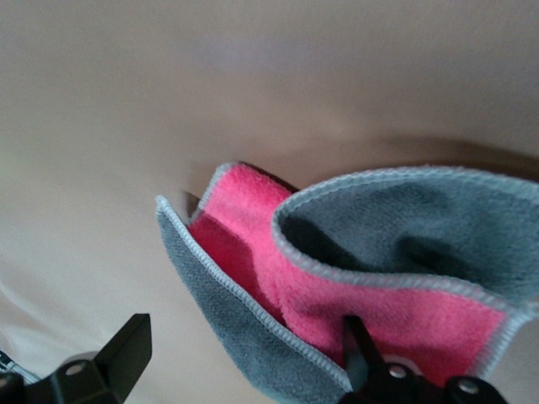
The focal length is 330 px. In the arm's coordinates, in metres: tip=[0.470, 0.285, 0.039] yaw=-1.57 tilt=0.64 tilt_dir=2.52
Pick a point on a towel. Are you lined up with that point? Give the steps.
Towel: at (379, 252)
Going straight down, the gripper lands at: (250, 321)
Offset right in the picture ≈ 0.052 m
Offset up in the picture ≈ 0.040 m
Picture right, in the arm's axes = (cos(yaw), sin(yaw)) = (cos(-1.57), sin(-1.57)) = (0.001, -1.000)
Picture up, in the arm's axes = (-sin(yaw), cos(yaw)) = (1.000, 0.001)
Move = offset right · picture right + offset up · picture up = 0.052 · (0.001, -1.000) + 0.040 · (1.000, 0.001) = (0.040, -0.052) m
New position = tip + move = (0.470, 0.285) + (0.040, -0.052) = (0.510, 0.233) m
Distance to move = √(0.040² + (-0.052)²) = 0.066 m
Lined up (within 0.02 m)? 0.066 ≥ 0.02, so no
